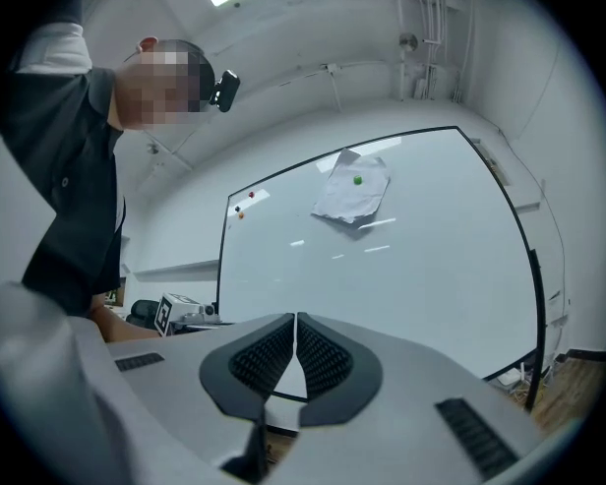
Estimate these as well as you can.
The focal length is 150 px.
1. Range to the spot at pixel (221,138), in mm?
1532 millimetres
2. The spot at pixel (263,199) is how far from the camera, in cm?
63.6 centimetres
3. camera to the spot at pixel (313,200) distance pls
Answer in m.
0.527 metres
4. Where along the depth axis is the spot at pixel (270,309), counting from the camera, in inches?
18.8 inches
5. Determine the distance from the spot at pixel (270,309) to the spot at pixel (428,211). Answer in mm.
593 millimetres
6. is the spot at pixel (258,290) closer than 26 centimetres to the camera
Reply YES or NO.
NO
